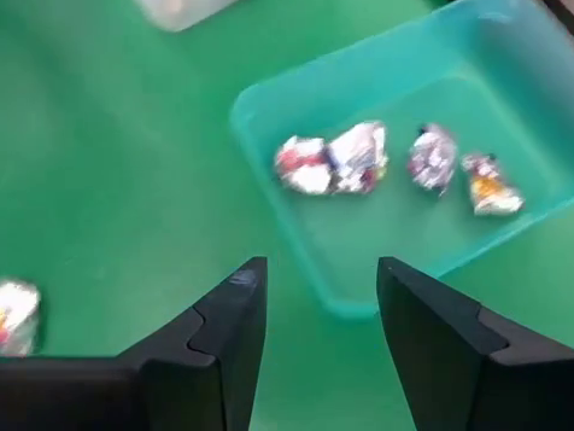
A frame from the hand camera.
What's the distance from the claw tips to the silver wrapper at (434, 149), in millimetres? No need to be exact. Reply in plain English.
The silver wrapper at (434, 149) sits 164 mm from the gripper's fingertips.
